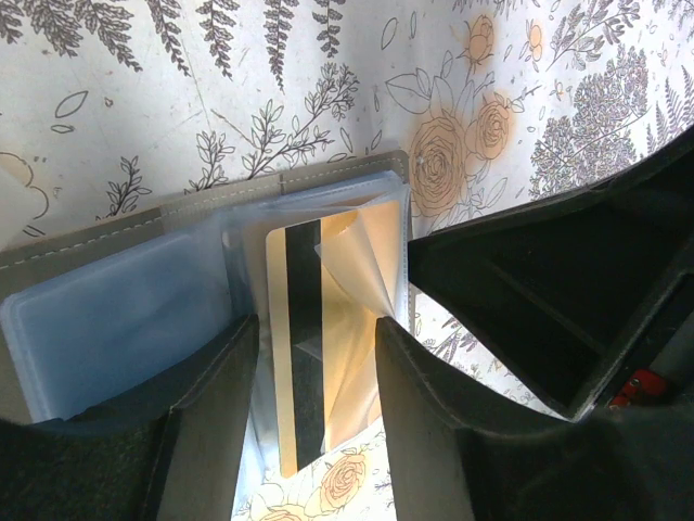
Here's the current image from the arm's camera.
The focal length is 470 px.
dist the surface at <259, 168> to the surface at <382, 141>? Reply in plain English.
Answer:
I'd say 5.4 centimetres.
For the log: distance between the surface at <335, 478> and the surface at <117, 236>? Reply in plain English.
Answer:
About 14.0 centimetres apart.
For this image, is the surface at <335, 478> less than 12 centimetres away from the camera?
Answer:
No
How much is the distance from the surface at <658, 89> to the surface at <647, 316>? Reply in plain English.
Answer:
30.4 centimetres or so.
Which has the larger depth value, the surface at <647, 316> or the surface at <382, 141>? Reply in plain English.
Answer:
That would be the surface at <382, 141>.
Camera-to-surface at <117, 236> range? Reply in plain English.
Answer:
Approximately 12.0 centimetres.
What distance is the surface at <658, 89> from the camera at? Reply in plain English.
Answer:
Close to 34.4 centimetres.
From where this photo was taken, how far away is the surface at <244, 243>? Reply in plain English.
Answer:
About 12.9 centimetres.
